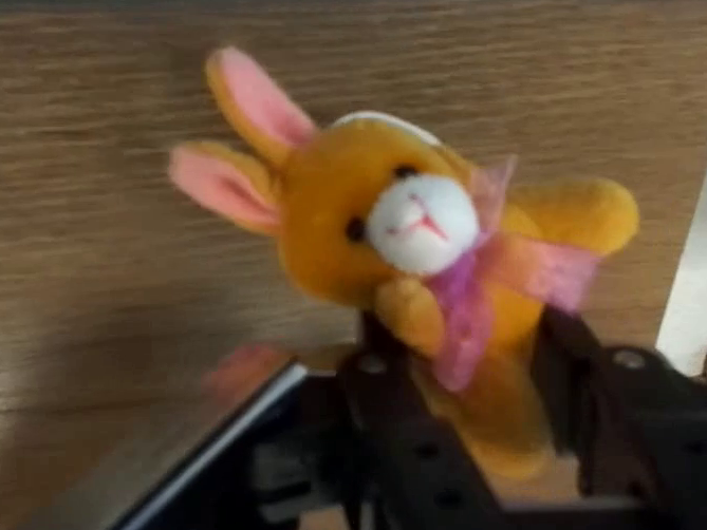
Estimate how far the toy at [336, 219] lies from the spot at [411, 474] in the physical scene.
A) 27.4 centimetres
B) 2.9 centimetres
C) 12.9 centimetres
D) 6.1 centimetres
D
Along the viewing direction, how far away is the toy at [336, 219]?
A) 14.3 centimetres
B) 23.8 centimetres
A
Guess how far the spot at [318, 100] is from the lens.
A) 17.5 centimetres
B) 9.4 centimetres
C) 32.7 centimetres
A
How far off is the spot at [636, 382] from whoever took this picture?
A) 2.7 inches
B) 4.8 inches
B
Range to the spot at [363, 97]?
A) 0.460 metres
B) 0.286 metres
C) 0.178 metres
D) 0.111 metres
C
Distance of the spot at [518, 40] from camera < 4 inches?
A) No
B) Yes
A
